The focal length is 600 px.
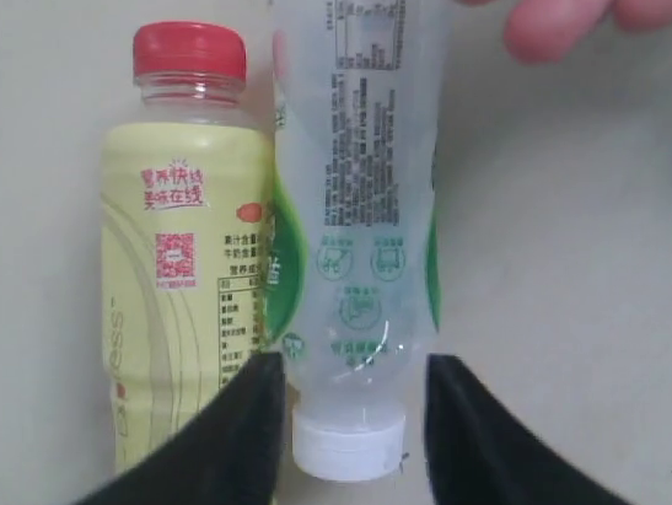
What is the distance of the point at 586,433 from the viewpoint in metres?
0.23

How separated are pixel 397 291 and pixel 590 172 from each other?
0.09 m

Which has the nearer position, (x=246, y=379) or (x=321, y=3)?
(x=246, y=379)

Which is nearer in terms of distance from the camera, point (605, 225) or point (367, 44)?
point (367, 44)

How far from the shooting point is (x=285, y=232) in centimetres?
20.0

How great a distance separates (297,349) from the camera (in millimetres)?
199

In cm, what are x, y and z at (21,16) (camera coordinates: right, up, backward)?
(-14.5, 10.9, -28.3)

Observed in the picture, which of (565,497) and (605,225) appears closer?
(565,497)

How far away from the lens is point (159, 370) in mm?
208

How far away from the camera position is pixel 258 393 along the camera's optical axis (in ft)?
0.32

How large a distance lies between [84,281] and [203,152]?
0.376ft

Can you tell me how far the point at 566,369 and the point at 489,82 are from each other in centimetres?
11.5

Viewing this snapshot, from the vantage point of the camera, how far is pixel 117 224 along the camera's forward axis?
209 mm

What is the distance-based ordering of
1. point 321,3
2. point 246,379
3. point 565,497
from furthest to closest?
1. point 321,3
2. point 246,379
3. point 565,497

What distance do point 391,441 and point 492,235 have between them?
0.09 meters

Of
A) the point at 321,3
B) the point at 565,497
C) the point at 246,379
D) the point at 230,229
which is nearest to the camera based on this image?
the point at 565,497

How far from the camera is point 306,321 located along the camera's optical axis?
19.5 centimetres

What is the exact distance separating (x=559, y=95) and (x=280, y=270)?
0.12 meters

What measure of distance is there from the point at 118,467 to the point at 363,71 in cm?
16.1

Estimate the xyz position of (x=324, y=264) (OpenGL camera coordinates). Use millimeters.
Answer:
(-3, -4, -190)

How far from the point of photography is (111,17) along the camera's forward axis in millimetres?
272

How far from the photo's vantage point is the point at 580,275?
0.23 metres

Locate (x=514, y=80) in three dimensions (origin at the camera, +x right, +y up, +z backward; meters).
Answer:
(0.068, 0.066, -0.230)
